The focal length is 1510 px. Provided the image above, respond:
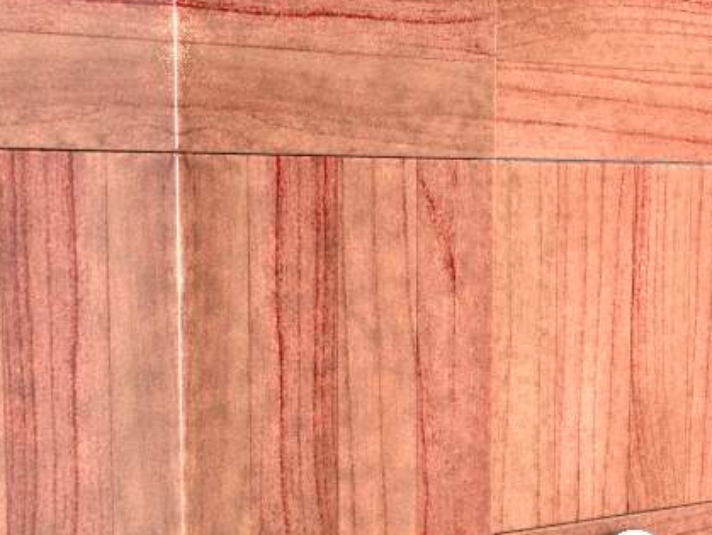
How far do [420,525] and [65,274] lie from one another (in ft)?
1.09

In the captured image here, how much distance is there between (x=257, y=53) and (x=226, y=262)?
0.47ft

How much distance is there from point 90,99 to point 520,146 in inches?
15.1

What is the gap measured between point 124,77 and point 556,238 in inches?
16.5

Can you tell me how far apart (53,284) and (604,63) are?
18.2 inches

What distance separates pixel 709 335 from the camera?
678 millimetres

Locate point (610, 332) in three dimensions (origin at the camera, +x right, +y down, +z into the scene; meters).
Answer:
(0.12, 0.03, 0.73)

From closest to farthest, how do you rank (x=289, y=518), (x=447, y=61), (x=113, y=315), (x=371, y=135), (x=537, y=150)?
(x=537, y=150)
(x=447, y=61)
(x=371, y=135)
(x=289, y=518)
(x=113, y=315)

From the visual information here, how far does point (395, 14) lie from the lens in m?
0.87

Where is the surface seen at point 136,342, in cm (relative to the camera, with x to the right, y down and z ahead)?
(-16, 5, 108)

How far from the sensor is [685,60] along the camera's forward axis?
689mm

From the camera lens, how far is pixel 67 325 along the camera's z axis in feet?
3.43

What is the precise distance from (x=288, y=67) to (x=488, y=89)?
0.66 ft

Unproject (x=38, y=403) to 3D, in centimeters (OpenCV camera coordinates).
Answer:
(-22, 9, 103)

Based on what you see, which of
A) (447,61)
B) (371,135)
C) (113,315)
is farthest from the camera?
(113,315)

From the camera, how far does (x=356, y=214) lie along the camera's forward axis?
91 centimetres

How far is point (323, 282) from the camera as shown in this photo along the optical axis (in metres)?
0.94

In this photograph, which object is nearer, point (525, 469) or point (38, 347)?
point (525, 469)

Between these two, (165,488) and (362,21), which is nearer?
(362,21)

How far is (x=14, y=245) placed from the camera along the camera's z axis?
1022mm

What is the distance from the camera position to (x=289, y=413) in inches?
38.4

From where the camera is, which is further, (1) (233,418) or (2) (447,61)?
(1) (233,418)

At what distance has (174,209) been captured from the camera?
1090 millimetres
